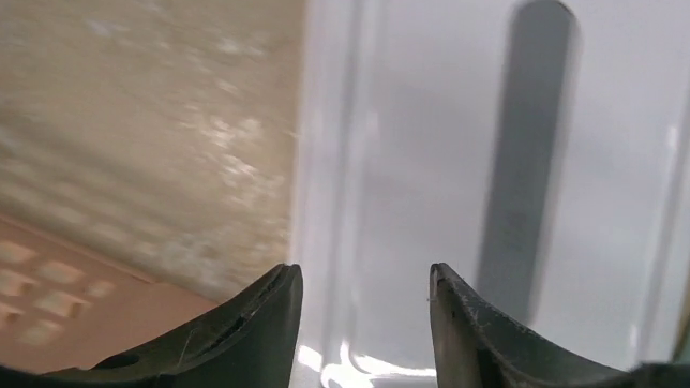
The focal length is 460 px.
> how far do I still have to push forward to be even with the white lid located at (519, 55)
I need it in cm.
11.2
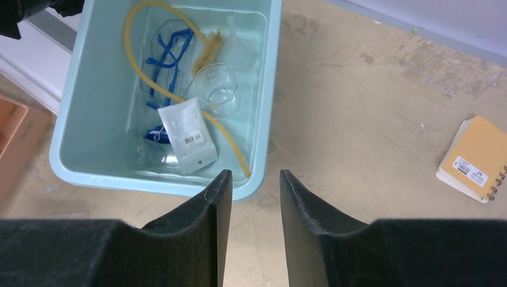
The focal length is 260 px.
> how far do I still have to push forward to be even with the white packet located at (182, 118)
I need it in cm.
17.6
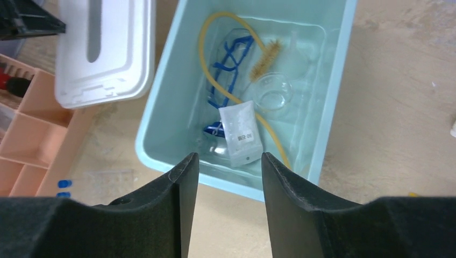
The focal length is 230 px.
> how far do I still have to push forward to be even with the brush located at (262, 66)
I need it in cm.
26.4
